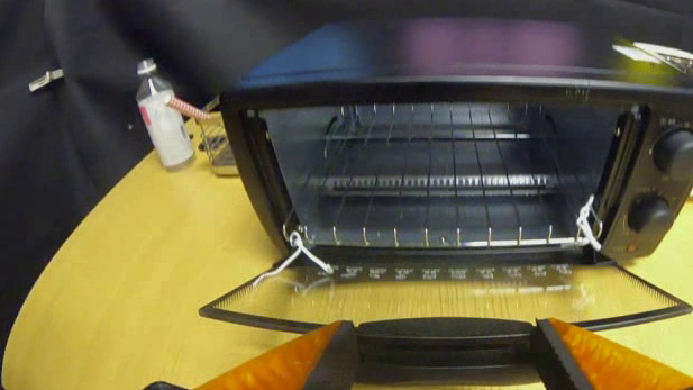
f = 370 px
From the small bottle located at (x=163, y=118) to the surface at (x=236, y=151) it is 0.336 m.
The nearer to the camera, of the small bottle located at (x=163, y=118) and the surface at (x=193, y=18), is the small bottle located at (x=163, y=118).
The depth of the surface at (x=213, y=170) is 0.493 m.
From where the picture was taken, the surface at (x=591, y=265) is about 0.259 m away.
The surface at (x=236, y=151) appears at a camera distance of 0.239 m.
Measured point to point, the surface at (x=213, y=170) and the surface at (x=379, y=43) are 0.330 m apart.
